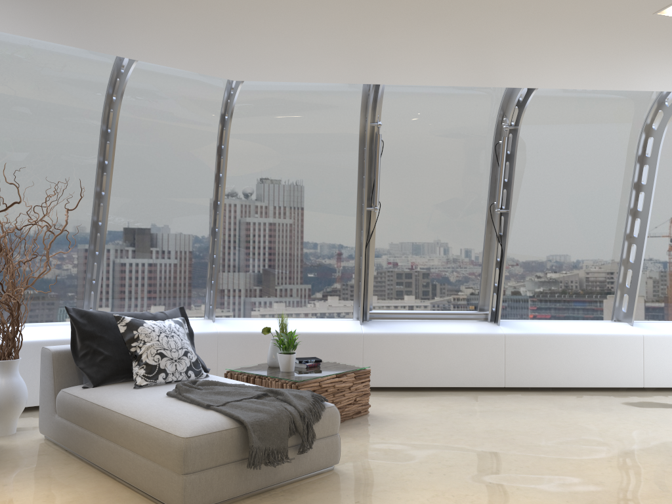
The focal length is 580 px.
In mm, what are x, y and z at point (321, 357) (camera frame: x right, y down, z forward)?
(-150, 1129, 6197)

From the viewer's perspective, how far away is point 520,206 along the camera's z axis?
6.50m

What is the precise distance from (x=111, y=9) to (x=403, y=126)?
10.9ft

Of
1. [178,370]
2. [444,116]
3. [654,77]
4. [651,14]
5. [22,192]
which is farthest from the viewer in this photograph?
[444,116]

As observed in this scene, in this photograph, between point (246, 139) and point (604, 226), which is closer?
point (246, 139)

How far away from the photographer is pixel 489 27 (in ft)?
12.7

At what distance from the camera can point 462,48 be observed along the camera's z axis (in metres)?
4.22

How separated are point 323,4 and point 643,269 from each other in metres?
5.14

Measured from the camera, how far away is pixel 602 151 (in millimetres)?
6388

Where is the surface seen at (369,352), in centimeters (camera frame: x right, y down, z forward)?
(35, 108, 623)

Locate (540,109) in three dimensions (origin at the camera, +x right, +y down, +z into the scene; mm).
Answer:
(2153, -1503, 6129)

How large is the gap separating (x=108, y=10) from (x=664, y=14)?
11.4 ft

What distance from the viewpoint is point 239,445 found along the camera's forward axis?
3195mm

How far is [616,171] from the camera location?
6.45m

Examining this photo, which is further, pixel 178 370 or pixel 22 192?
pixel 22 192

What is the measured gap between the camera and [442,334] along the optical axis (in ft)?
20.6

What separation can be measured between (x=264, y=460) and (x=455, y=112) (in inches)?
167

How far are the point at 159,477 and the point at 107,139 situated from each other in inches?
138

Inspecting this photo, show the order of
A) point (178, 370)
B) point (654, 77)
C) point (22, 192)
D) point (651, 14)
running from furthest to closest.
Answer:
point (22, 192) → point (654, 77) → point (178, 370) → point (651, 14)

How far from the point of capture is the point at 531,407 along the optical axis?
5585 millimetres

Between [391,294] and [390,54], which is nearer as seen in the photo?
[390,54]

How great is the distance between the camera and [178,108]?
5.80 m

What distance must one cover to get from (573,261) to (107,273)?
16.7ft
